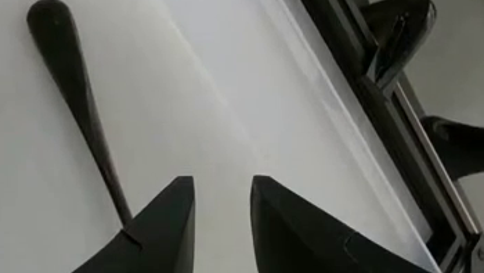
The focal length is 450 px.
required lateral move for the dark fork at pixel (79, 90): Left.
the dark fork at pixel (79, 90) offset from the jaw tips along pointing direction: 3.9 inches.
